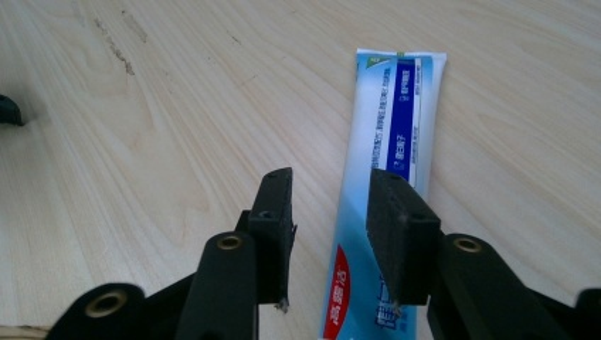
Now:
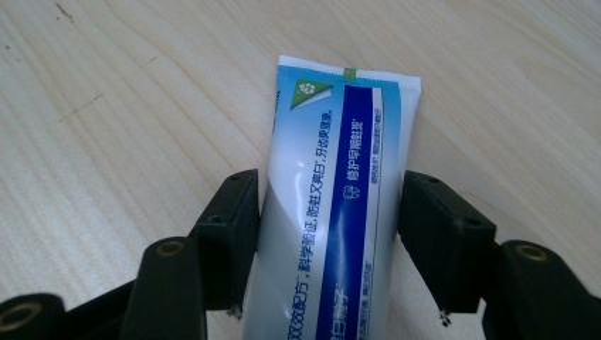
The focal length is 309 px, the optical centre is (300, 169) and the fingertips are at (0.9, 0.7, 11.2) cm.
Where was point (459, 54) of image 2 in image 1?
[474, 41]
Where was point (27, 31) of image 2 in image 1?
[218, 50]
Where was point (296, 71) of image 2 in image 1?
[368, 54]
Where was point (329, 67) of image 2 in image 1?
[387, 52]
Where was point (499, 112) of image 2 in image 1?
[504, 71]
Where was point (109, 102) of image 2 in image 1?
[261, 79]
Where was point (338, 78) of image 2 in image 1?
[393, 56]
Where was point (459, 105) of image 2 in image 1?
[475, 68]
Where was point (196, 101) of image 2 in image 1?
[309, 75]
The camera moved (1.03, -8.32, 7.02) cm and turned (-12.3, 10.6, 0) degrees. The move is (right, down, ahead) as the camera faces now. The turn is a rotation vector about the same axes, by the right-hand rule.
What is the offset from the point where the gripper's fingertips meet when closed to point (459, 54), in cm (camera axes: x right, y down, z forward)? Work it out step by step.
Match in image 1: (474, 41)
Lens distortion: small
Without the rotation = (474, 41) rotated by (12.3, -10.6, 0) degrees = (420, -30)
Parallax in y = -30 - 54 = -84 px
Pixels from centre = -30 - 169 = -199 px
Depth = (focal length * move down - pixels from centre * move ahead) / parallax = (309 * (-8.32) - (-199) * 7.02) / (-84) = (-2570.88 - (-1396.98)) / (-84) = -1173.9 / (-84) = 14.0 cm
Right of the camera ~ 7.4 cm
Down from the camera ~ -5.2 cm
Offset = (right, down, depth) - fingertips = (7.4, -5.2, 14.0) - (0.9, 0.7, 11.2) = (6.5, -5.9, 2.8) cm
Between the fingers? no
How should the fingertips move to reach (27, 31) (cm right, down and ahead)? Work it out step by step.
Match in image 1: (218, 50)
Lens distortion: small
Without the rotation = (218, 50) rotated by (12.3, -10.6, 0) degrees = (138, -48)
Parallax in x = 138 - 27 = 111 px
Pixels from centre = 138 - 300 = -162 px
Depth = (focal length * move right - pixels from centre * move ahead) / parallax = (309 * 1.03 - (-162) * 7.02) / 111 = (318.27 - (-1137.24)) / 111 = 1455.51 / 111 = 13.1 cm
Right of the camera = (x - centre x) * depth / focal length = (27 - 300) * 13.1 / 309 = -11.6 cm
Down from the camera = (y - centre y) * depth / focal length = (31 - 169) * 13.1 / 309 = -5.9 cm
Offset = (right, down, depth) - fingertips = (-11.6, -5.9, 13.1) - (0.9, 0.7, 11.2) = (-12.5, -6.6, 1.9) cm
Between the fingers? no
